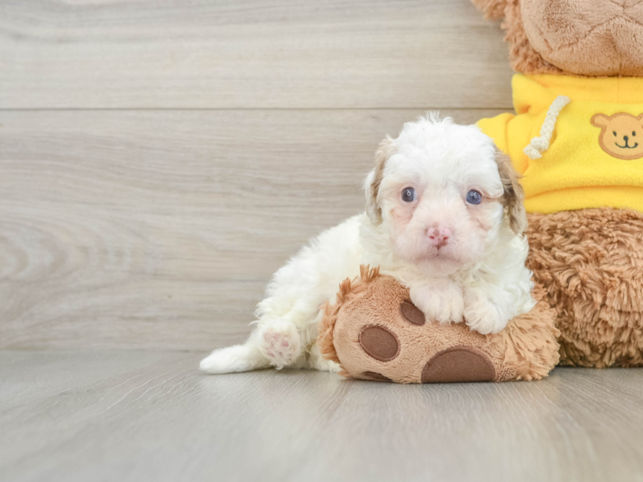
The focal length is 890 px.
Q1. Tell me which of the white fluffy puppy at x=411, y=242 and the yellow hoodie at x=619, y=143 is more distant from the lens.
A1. yellow hoodie

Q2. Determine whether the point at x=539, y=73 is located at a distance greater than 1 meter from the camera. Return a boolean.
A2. false

